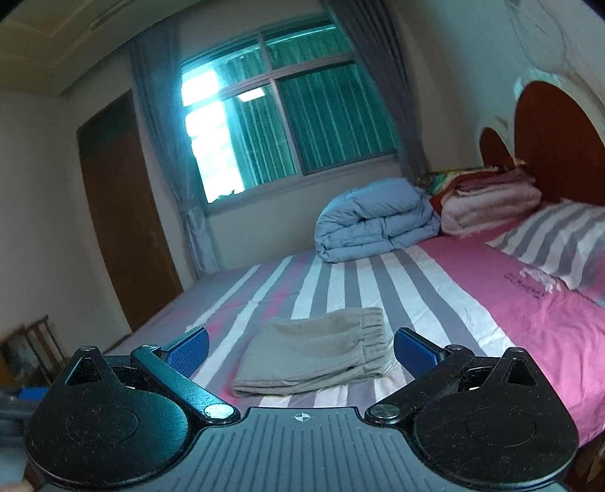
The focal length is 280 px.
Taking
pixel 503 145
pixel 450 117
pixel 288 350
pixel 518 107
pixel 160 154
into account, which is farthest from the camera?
pixel 160 154

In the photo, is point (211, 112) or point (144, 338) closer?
point (144, 338)

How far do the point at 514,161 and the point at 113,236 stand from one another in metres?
3.240

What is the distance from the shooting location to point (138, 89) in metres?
1.891

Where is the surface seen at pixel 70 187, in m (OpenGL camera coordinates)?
(-2.475, 0.773, -2.156)

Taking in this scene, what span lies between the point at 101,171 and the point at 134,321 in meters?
1.619

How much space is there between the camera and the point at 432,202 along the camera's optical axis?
1.137 metres

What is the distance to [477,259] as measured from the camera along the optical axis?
0.794m

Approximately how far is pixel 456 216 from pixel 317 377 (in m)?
0.936

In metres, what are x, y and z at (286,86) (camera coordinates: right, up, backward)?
(-0.158, 1.429, -2.009)

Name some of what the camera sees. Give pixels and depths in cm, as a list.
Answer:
- folded pants (314, 360): 51.6 cm

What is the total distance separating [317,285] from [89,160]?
2861 millimetres

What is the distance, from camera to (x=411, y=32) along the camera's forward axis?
1.643 m

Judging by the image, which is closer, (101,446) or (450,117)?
(101,446)

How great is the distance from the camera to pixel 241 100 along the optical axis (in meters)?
2.066

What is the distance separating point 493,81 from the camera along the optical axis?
1020 millimetres

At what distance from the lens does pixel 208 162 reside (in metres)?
2.240

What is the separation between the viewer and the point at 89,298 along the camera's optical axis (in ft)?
7.262
